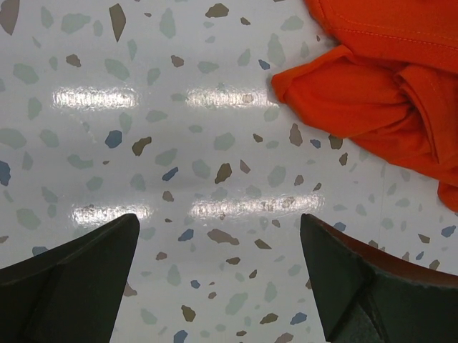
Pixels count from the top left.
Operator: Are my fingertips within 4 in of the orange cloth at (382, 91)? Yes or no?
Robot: no
